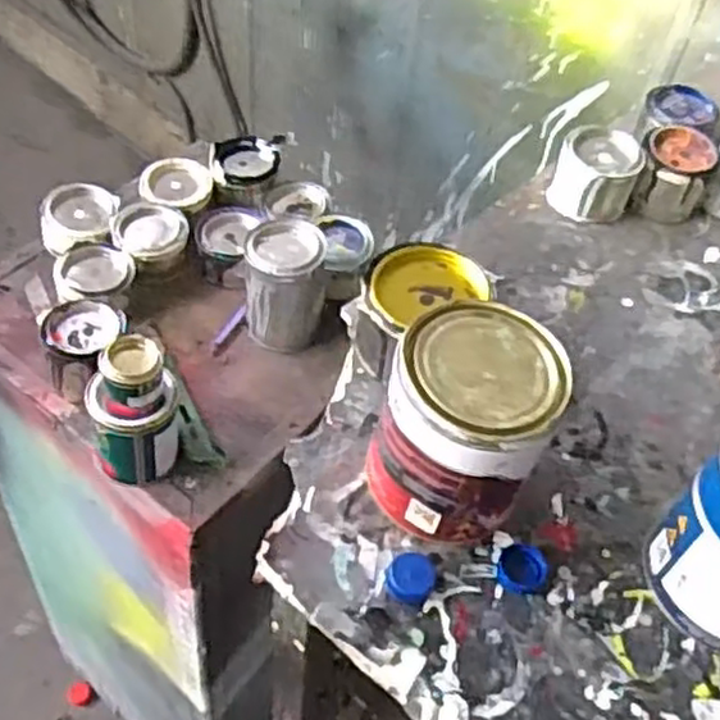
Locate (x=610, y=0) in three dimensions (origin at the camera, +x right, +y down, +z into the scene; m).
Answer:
(0.322, -0.464, 1.149)

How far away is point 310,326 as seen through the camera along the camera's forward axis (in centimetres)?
83.8

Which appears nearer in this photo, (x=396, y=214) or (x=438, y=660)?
(x=438, y=660)

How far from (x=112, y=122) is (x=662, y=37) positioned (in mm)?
1621

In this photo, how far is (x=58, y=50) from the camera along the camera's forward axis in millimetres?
2312

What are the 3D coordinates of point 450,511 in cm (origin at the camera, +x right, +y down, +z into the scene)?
(5.9, 9.9, 58.8)

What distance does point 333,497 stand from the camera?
628mm

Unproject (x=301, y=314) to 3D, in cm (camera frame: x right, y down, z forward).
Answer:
(-5.4, -4.2, 82.2)

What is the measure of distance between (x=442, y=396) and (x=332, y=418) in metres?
0.159

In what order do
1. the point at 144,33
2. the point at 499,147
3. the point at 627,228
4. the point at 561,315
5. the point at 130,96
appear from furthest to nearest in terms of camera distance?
1. the point at 130,96
2. the point at 144,33
3. the point at 499,147
4. the point at 627,228
5. the point at 561,315

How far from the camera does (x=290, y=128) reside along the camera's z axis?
6.049ft

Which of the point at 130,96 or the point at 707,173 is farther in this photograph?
the point at 130,96

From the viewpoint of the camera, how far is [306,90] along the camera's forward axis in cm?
169.6

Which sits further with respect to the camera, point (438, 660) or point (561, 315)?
point (561, 315)

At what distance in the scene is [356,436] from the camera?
2.179ft

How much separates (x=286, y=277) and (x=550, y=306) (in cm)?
22.9

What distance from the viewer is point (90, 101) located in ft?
7.790

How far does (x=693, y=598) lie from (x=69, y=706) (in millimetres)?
1196

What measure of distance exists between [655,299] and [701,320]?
0.042 m

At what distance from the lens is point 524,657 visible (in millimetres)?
577

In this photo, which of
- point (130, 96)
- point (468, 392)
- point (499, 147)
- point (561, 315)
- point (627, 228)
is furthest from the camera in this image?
point (130, 96)

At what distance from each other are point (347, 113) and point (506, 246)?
93.9 centimetres

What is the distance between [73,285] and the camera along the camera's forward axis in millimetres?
819
